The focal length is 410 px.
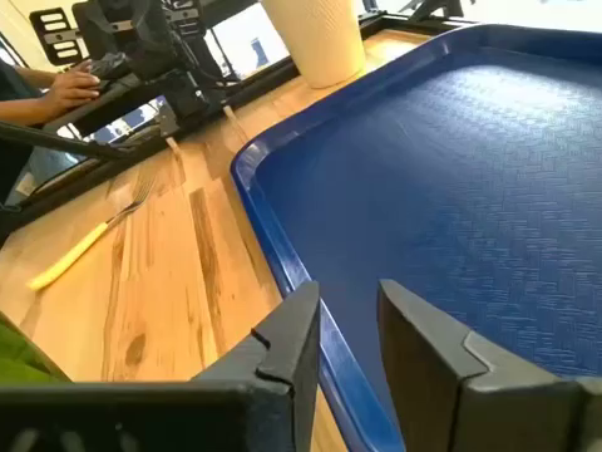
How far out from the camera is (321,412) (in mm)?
219

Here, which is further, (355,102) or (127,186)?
(127,186)

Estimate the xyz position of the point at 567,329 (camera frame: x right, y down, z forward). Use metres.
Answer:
(0.133, 0.052, 0.196)

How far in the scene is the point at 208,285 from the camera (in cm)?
35.0

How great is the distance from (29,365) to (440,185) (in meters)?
0.31

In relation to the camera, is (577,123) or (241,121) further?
(241,121)

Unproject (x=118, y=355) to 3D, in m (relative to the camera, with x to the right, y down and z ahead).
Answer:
(-0.146, 0.104, 0.328)

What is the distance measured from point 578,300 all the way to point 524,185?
104mm

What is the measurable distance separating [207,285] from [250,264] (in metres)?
0.04

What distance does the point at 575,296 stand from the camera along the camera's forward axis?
207mm

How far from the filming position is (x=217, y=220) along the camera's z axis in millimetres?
430

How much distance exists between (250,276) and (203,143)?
0.36 m

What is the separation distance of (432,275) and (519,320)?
6.0 cm

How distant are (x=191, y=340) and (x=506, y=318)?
0.712 feet

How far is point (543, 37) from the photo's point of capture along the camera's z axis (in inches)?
15.74

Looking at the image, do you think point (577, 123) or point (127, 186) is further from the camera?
point (127, 186)

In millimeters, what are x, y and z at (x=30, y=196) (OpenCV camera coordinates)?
(-480, -53, 732)

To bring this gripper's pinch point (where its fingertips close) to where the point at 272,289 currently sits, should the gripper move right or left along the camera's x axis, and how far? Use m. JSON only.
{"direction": "left", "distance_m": 0.036}

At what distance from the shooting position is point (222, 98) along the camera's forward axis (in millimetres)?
690

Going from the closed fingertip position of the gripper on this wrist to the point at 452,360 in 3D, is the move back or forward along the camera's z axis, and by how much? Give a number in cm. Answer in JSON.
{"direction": "back", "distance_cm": 4.5}

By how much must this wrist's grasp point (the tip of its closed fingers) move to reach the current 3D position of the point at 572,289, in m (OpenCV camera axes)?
(0.131, 0.015, 0.101)

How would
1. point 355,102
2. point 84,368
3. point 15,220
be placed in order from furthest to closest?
point 15,220
point 355,102
point 84,368

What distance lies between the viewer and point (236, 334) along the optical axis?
29.2cm

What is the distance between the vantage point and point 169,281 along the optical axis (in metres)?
0.38

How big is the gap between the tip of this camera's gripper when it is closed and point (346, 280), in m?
0.18

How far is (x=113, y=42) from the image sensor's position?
0.48 m

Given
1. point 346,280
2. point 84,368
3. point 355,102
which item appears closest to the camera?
point 346,280
